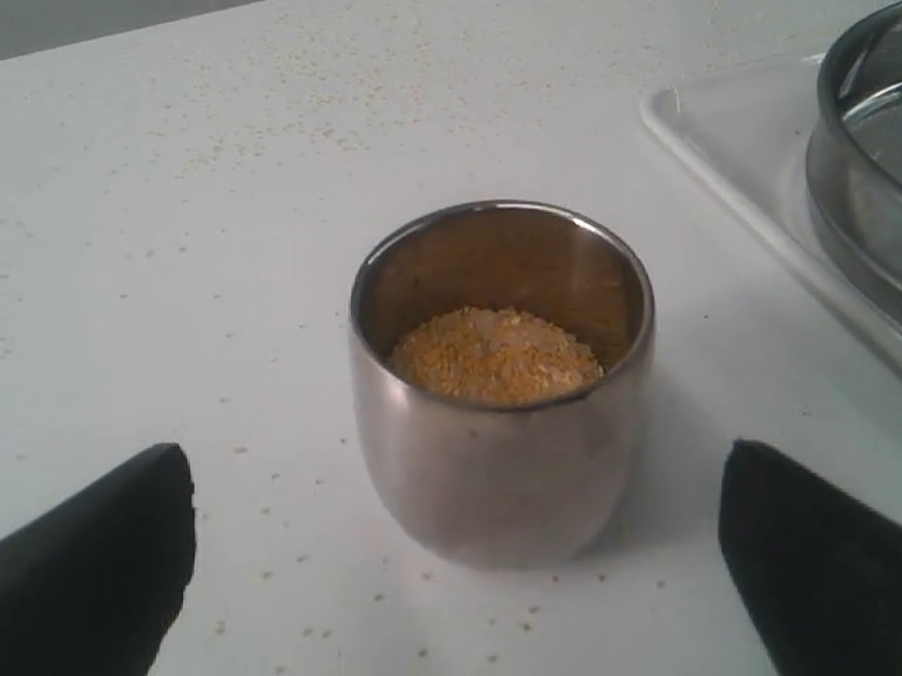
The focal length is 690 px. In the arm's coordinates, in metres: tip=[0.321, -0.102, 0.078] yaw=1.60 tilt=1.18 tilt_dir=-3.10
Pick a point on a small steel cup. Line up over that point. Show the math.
Small steel cup: pixel (496, 486)
Where the gripper would land: (467, 670)
Gap right in the image: about 0.008 m
Gap up in the image: about 0.019 m
Image right, in the arm's axes = (cos(yaw), sin(yaw)) = (cos(1.60), sin(1.60)) = (-0.029, 1.000)
Image up, in the arm's axes = (-sin(yaw), cos(yaw)) = (-1.000, -0.029)
Move = gap right * image right + gap up * image up = 0.008 * (-0.029, 1.000) + 0.019 * (-1.000, -0.029) = (-0.019, 0.007) m
Goal = tip + move = (0.321, -0.102) + (-0.019, 0.007) = (0.302, -0.095) m
Length of the move = sqrt((-0.019)^2 + 0.007^2) = 0.02025 m
Lined up to begin with (within 0.02 m)? 0.02025 >= 0.02, so no
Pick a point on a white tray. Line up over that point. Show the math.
White tray: pixel (737, 126)
Where the gripper would land: (467, 670)
Gap right in the image: about 0.132 m
Gap up in the image: about 0.234 m
Image right, in the arm's axes = (cos(yaw), sin(yaw)) = (cos(1.60), sin(1.60)) = (-0.029, 1.000)
Image up, in the arm's axes = (-sin(yaw), cos(yaw)) = (-1.000, -0.029)
Move = gap right * image right + gap up * image up = 0.132 * (-0.029, 1.000) + 0.234 * (-1.000, -0.029) = (-0.238, 0.125) m
Goal = tip + move = (0.321, -0.102) + (-0.238, 0.125) = (0.083, 0.023) m
Length of the move = sqrt((-0.238)^2 + 0.125^2) = 0.269 m
Lined up to begin with (within 0.02 m)? 0.269 >= 0.02, so no
